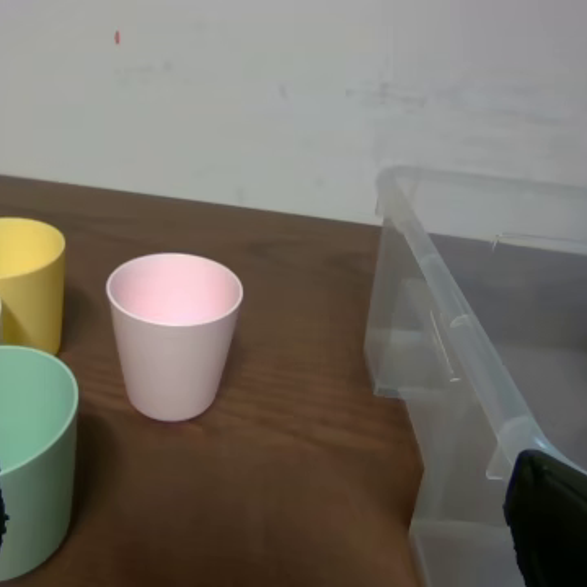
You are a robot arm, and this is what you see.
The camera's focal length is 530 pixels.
Query: wondering how long the pink cup at (x=173, y=292) is
Result: 4.0 inches.
Query: Planning a pinch grasp on the pink cup at (x=173, y=292): how wide is it?
Result: 2.7 inches.
